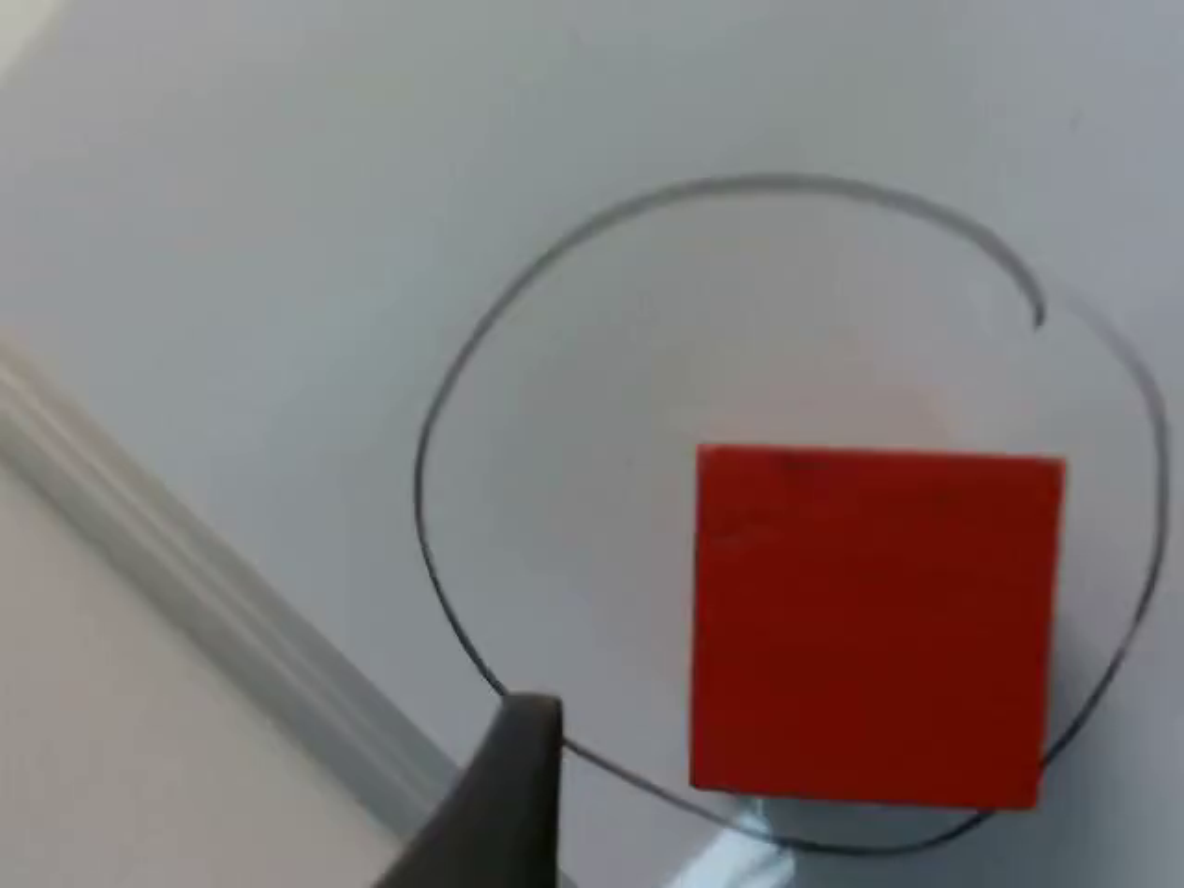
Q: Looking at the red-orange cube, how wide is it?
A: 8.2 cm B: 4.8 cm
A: B: 4.8 cm
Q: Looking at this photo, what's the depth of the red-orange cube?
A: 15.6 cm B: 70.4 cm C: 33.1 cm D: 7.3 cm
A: A: 15.6 cm
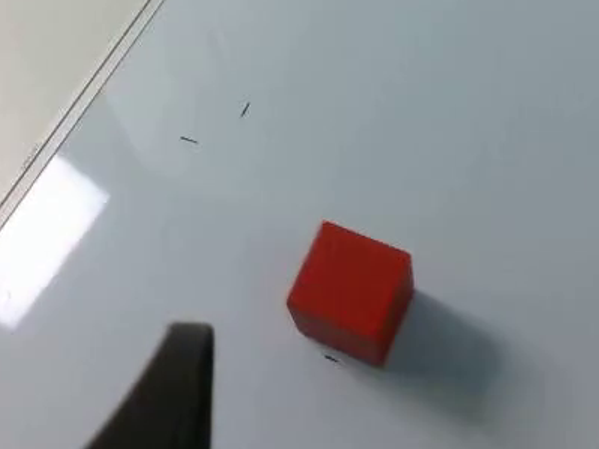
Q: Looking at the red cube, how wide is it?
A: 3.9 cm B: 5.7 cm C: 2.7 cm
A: B: 5.7 cm
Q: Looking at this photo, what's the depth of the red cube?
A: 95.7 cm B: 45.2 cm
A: B: 45.2 cm
